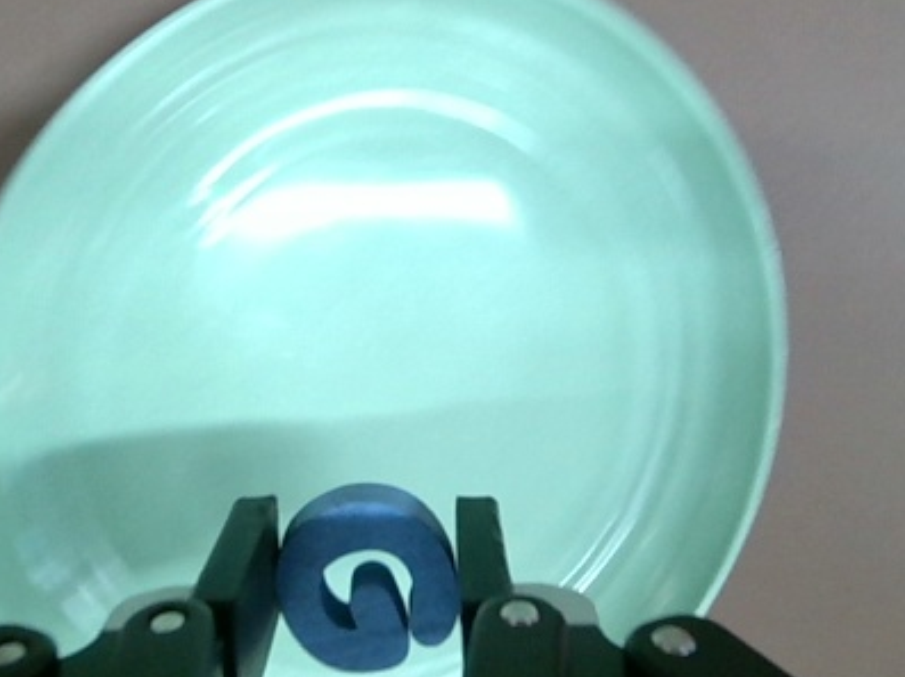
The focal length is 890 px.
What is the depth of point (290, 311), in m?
0.203
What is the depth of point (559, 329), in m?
0.227
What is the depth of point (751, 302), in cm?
22.9
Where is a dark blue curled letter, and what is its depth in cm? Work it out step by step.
Location: (365, 591)
Opposite edges: (336, 488), (395, 666)
Size in pixels = √((395 − 336)² + (666 − 488)²) = 188 px
Physical size ≈ 3.0 cm
Depth = focal length × physical size ÷ size in pixels = 890 × 3.0 ÷ 188 = 14.2 cm
